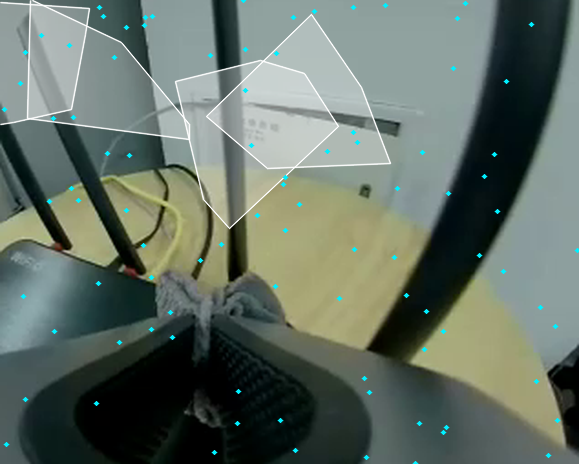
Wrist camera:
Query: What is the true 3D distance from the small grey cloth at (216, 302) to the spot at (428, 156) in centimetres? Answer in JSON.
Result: {"answer_cm": 31.6}
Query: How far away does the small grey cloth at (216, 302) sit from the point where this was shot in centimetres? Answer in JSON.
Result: {"answer_cm": 11.9}
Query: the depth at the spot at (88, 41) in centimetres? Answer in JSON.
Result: {"answer_cm": 33.7}
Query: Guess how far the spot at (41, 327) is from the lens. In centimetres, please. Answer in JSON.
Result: {"answer_cm": 12.2}
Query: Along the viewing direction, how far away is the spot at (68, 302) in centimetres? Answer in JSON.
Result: {"answer_cm": 14.0}
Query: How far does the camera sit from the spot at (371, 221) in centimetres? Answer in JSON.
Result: {"answer_cm": 30.8}
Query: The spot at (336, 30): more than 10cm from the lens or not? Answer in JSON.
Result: {"answer": true}
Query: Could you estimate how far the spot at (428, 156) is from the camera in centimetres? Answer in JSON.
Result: {"answer_cm": 32.9}
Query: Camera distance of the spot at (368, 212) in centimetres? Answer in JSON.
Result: {"answer_cm": 32.1}
